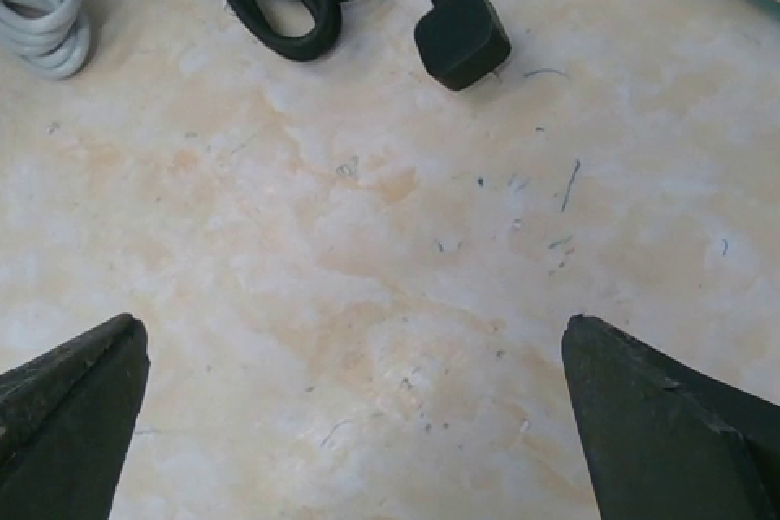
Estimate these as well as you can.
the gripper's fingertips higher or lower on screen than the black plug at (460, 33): lower
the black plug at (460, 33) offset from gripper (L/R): 3.9 cm right
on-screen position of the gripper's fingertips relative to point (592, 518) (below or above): above
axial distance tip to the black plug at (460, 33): 17.3 cm
